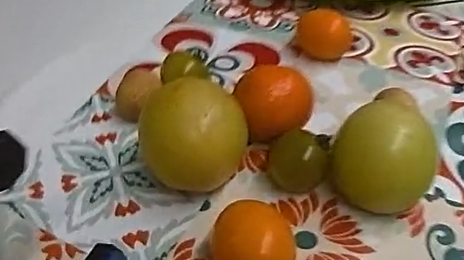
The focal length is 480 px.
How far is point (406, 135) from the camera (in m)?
0.192
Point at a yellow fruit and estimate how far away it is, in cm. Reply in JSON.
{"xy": [193, 128], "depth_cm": 18.8}
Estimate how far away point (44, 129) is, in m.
0.238
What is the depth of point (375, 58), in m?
0.300
